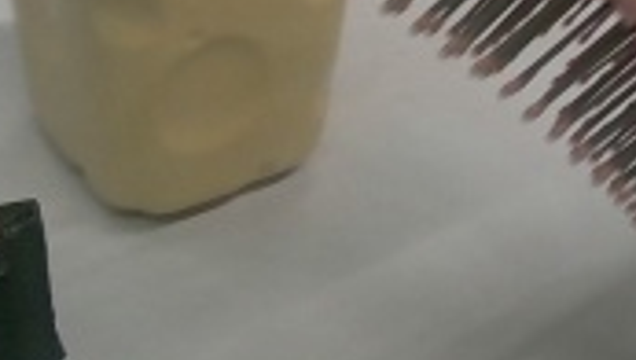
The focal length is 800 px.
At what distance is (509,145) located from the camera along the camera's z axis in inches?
12.30

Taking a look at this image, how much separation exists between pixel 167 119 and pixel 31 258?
0.143m

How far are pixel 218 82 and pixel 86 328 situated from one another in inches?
3.07

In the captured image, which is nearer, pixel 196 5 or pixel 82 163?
pixel 196 5

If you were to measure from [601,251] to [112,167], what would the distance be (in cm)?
16.6

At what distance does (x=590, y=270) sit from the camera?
0.266 metres

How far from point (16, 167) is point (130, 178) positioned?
5.3 cm

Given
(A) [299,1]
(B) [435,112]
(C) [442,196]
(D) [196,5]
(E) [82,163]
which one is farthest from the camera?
(B) [435,112]

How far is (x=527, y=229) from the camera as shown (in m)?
0.277

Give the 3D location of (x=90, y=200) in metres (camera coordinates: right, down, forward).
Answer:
(-0.073, 0.007, 0.263)

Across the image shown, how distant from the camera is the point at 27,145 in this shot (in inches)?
10.96

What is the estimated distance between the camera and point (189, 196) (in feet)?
0.824

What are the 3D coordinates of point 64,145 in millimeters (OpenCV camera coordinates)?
(-80, -11, 259)

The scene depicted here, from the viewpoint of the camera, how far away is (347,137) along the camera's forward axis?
0.992 feet

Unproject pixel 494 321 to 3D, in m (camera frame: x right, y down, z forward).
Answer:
(0.055, 0.044, 0.245)

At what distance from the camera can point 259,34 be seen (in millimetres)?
224

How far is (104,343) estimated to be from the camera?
22.3 cm

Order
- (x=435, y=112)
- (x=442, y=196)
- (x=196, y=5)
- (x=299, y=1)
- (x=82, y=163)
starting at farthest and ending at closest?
1. (x=435, y=112)
2. (x=442, y=196)
3. (x=82, y=163)
4. (x=299, y=1)
5. (x=196, y=5)

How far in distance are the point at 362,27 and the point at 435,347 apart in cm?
17.6

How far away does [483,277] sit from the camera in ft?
0.845

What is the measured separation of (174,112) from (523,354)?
12.5cm

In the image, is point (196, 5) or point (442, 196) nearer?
point (196, 5)
